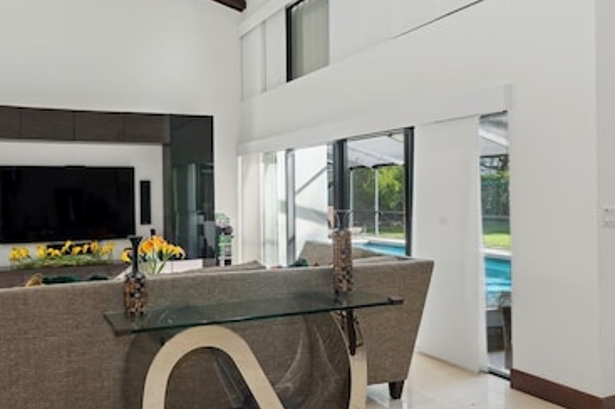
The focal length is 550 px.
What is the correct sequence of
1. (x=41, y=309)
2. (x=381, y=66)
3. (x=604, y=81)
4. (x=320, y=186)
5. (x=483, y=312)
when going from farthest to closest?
(x=320, y=186), (x=381, y=66), (x=483, y=312), (x=604, y=81), (x=41, y=309)

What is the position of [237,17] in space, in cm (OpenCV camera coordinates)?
(-101, -263, 761)

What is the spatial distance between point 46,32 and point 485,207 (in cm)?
532

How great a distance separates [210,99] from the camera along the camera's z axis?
292 inches

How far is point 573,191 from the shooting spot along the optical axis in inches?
138

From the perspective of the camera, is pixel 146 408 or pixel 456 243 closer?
pixel 146 408

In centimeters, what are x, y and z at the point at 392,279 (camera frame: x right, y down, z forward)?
(49, 44, 336)

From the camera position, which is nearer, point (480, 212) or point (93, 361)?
point (93, 361)

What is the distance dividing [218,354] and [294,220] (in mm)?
4106

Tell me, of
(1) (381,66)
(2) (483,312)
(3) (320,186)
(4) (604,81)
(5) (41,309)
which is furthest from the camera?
(3) (320,186)

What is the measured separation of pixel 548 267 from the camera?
3657 millimetres

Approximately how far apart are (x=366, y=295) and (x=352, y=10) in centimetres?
336

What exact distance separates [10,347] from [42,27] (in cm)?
519

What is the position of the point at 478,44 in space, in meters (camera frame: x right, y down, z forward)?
(1.18, -1.14, 4.07)

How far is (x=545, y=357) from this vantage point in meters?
3.69

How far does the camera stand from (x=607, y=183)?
3.44 m

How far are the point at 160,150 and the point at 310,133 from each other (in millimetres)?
2359

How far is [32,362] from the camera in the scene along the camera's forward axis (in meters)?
2.35

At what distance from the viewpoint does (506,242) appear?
401 cm

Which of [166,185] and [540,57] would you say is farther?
[166,185]

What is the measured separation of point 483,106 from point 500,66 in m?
0.28

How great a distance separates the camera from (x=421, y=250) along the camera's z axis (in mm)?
4606

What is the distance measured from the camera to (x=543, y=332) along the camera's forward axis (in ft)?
12.1
